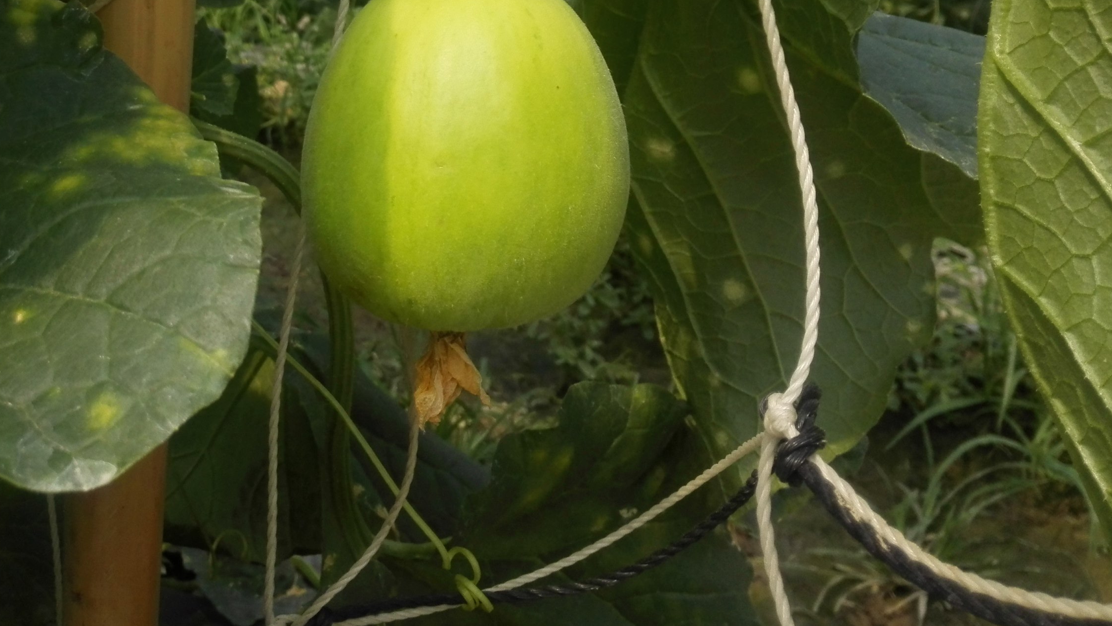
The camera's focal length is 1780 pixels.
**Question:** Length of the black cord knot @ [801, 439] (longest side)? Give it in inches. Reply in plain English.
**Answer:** I'd guess 1.0in.

